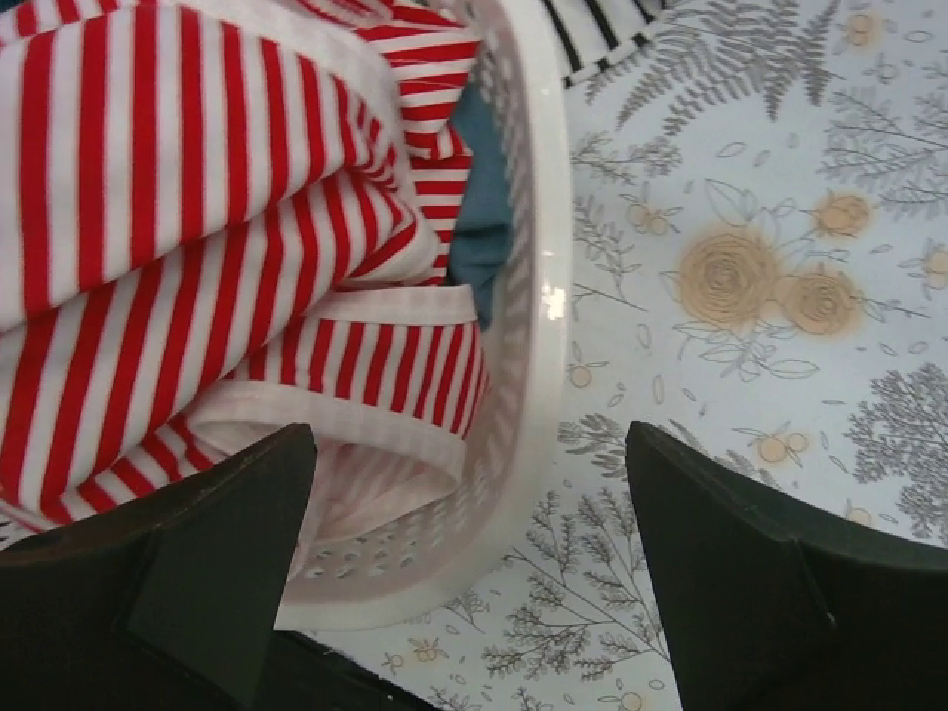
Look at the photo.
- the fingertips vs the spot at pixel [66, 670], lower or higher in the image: higher
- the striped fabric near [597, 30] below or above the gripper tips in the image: above
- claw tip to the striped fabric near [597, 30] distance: 20.5 centimeters
